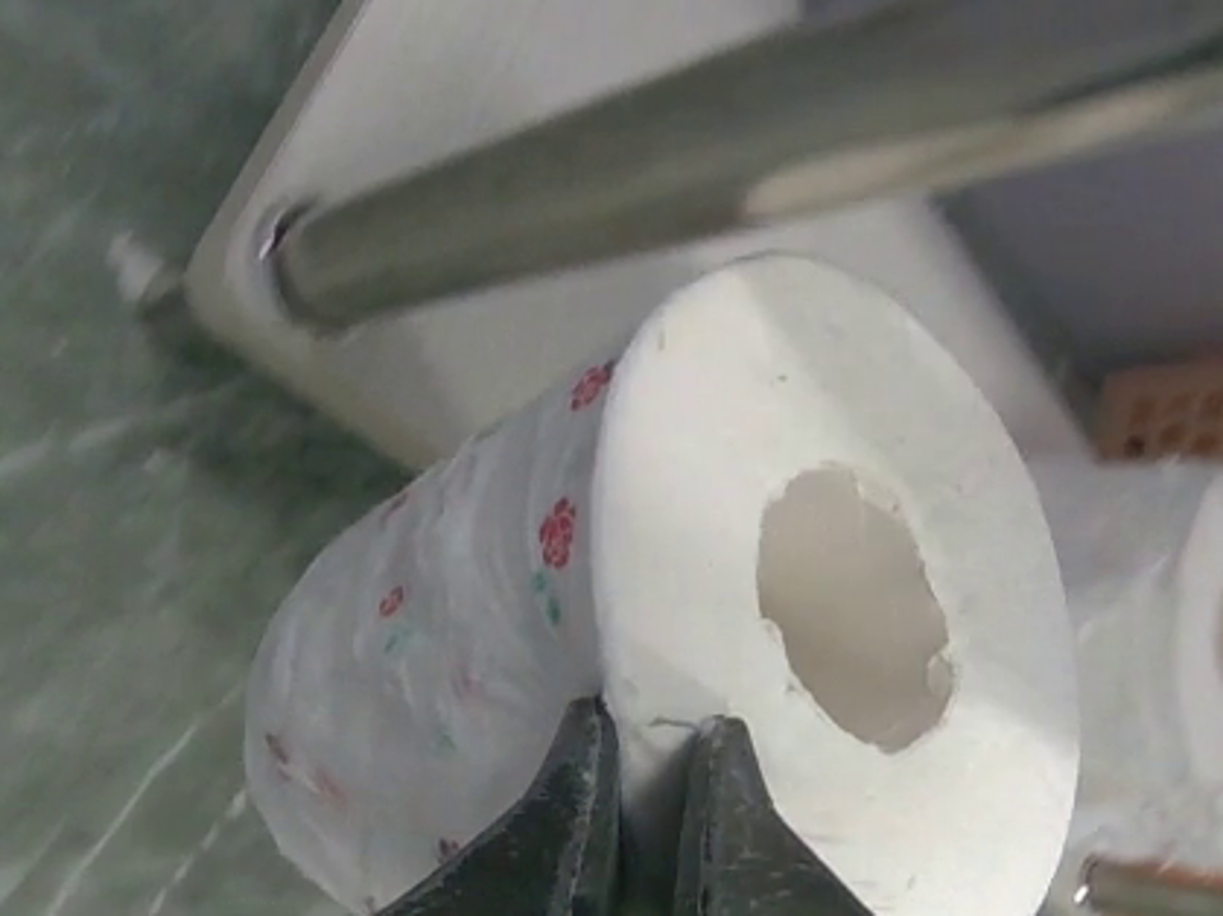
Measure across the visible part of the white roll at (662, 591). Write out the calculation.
Actual size: about 13.2 cm
Edges: (315, 564), (1066, 623)
Size in the image = sqrt((1066 - 315)^2 + (623 - 564)^2) = 753 px
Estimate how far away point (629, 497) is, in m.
0.14
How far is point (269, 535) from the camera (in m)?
0.30
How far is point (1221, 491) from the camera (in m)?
0.38
